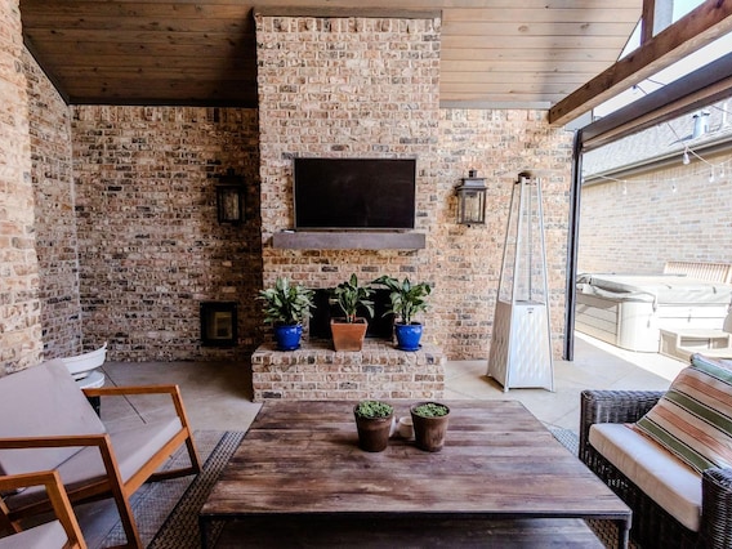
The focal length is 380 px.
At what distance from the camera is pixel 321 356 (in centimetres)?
343

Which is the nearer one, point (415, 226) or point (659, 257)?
point (415, 226)

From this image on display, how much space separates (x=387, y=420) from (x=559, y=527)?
0.94 m

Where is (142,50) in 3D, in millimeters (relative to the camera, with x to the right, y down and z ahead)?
(-2279, -2281, 3899)

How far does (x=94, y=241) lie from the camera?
4558 mm

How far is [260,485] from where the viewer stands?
4.93 ft

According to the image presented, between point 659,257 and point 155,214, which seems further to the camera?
point 659,257

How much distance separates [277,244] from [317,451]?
2.24m

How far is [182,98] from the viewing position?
4421 millimetres

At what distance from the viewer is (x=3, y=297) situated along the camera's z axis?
6.85ft

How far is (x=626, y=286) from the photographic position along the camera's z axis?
5.17 m

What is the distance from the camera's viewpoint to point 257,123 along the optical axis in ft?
14.9

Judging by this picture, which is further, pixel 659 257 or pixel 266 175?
pixel 659 257

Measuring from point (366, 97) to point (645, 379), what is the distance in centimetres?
406

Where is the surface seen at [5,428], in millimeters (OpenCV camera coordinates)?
(-1650, 705, 1757)

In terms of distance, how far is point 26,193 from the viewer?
2286mm

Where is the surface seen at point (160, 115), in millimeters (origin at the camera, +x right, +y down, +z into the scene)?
(-2392, -1855, 4450)

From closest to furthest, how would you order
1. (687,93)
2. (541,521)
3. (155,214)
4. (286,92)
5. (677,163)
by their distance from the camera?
(541,521) → (687,93) → (286,92) → (155,214) → (677,163)

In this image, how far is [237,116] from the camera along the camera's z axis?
4491 millimetres

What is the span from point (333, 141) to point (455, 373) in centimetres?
276

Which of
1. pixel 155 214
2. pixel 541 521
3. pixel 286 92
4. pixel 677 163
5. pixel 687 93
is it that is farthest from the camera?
pixel 677 163

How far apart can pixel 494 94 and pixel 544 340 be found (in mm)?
2775

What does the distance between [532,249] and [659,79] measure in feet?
7.17
